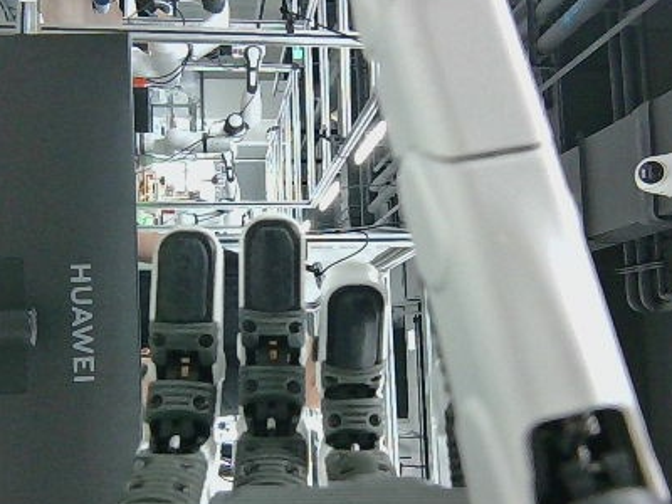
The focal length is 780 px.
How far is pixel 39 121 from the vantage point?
0.701 meters

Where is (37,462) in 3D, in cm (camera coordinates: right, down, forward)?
(-26.5, 18.8, 67.4)

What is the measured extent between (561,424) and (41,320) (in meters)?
0.658

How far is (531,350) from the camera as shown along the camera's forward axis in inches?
3.90

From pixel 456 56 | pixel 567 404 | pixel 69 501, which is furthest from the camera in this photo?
pixel 69 501

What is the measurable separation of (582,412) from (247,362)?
13.2 cm

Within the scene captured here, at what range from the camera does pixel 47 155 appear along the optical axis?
0.699 metres

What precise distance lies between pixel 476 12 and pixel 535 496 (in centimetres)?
11.7

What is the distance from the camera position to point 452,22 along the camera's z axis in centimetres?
17.6

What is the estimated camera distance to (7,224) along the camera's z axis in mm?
688

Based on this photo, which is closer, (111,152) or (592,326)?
(592,326)

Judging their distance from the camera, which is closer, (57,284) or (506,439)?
(506,439)

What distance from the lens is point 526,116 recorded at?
0.367 ft

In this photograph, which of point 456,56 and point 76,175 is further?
point 76,175

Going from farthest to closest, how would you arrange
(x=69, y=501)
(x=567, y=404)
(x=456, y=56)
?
(x=69, y=501), (x=456, y=56), (x=567, y=404)

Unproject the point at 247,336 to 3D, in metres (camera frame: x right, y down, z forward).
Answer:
(-0.025, 0.024, 0.218)

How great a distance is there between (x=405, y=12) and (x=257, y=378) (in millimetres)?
102

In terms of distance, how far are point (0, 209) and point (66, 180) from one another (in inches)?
2.49

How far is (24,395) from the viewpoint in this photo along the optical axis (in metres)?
0.678

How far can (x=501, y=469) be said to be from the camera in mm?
96

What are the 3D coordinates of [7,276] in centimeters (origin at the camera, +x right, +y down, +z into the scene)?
(-29.4, 2.2, 68.4)

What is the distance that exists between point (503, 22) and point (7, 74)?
0.631 meters

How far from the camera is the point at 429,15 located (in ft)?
0.577
